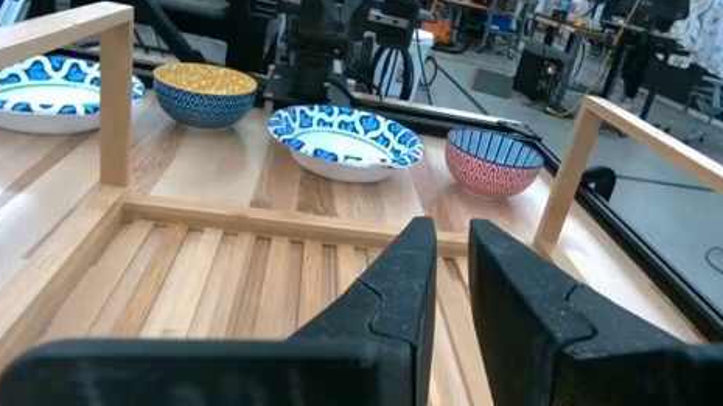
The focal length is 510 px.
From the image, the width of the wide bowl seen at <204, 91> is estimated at 4.2 inches.
